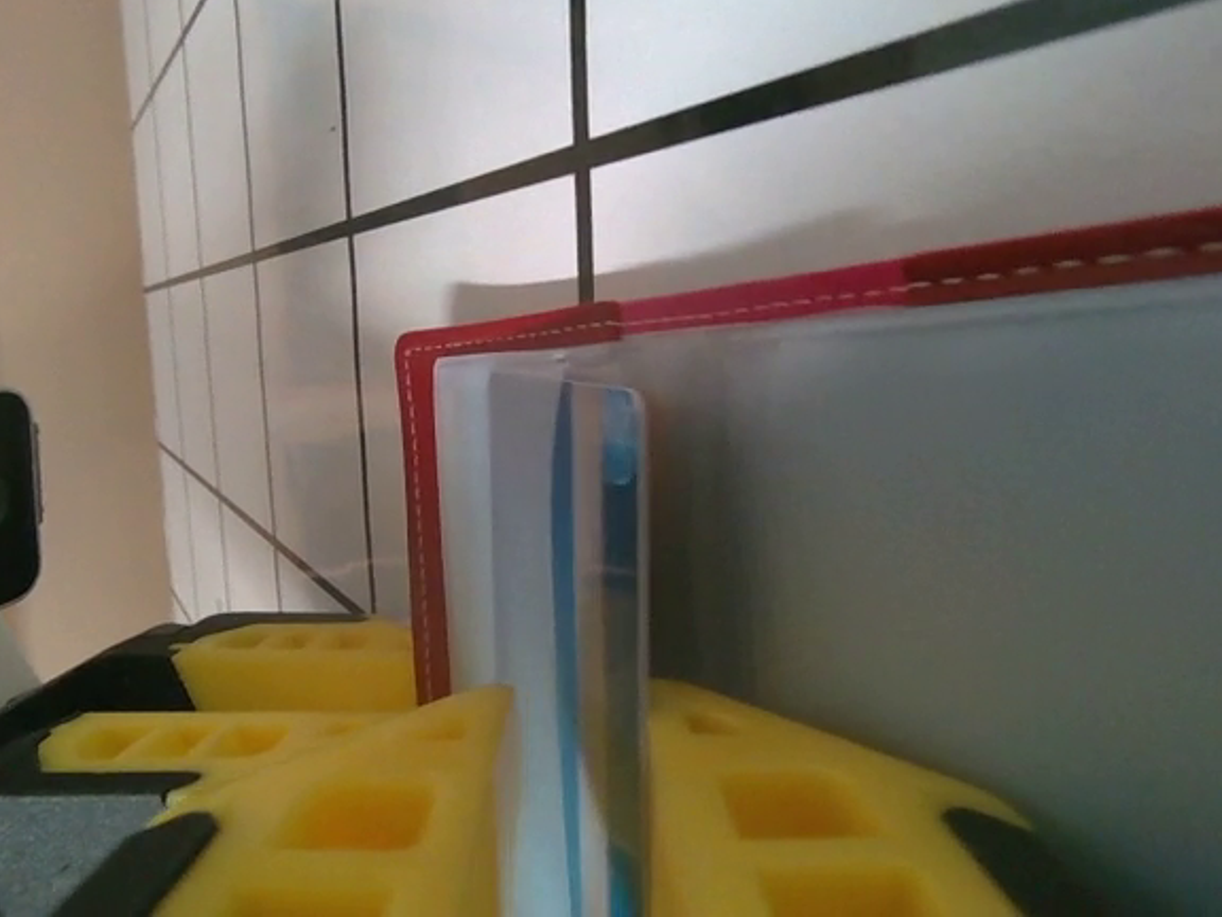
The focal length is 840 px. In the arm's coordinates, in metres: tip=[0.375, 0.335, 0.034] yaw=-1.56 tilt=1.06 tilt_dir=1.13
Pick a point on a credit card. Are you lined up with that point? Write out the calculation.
Credit card: pixel (603, 535)
Going straight down, the gripper lands at: (615, 715)
Offset right in the image ≈ -0.005 m
Offset up in the image ≈ 0.020 m
Image right, in the arm's axes = (cos(yaw), sin(yaw)) = (cos(-1.56), sin(-1.56)) = (0.011, -1.000)
Image up, in the arm's axes = (-sin(yaw), cos(yaw)) = (1.000, 0.011)
Move = offset right * image right + offset up * image up = -0.005 * (0.011, -1.000) + 0.020 * (1.000, 0.011) = (0.020, 0.005) m
Target = tip + move = (0.375, 0.335) + (0.020, 0.005) = (0.395, 0.340) m
Length of the move = sqrt(0.020^2 + 0.005^2) = 0.021 m
Lined up (within 0.02 m)? 0.021 >= 0.02, so no
